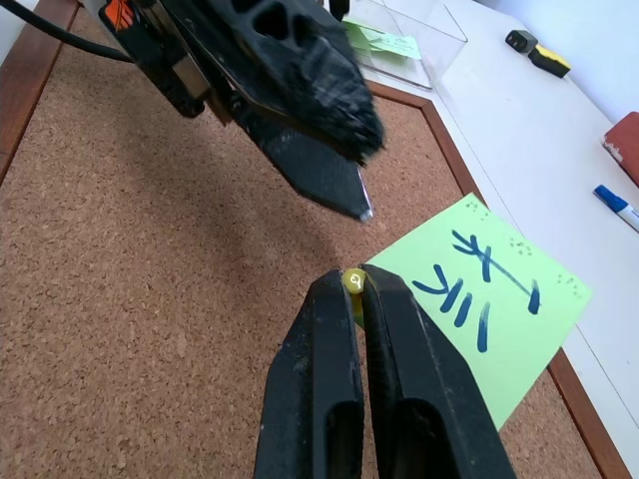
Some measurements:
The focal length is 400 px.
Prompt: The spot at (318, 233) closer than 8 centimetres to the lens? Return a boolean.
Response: false

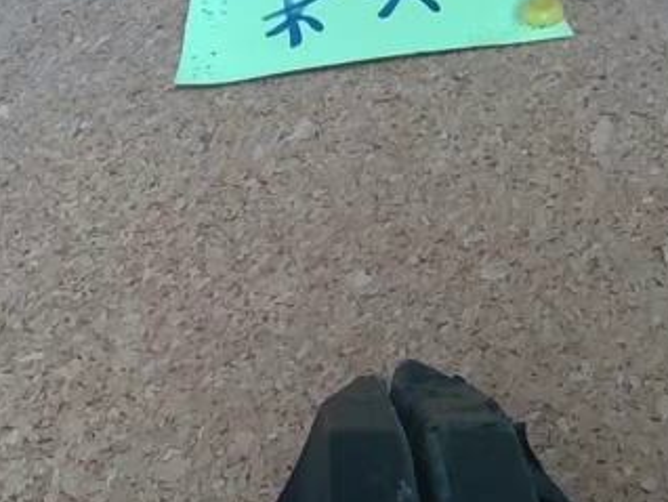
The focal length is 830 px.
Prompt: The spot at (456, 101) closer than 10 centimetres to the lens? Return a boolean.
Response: false

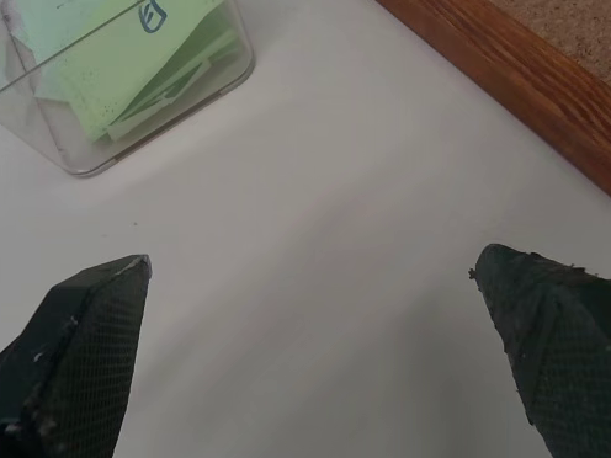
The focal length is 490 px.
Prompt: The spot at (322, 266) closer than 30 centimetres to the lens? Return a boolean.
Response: true

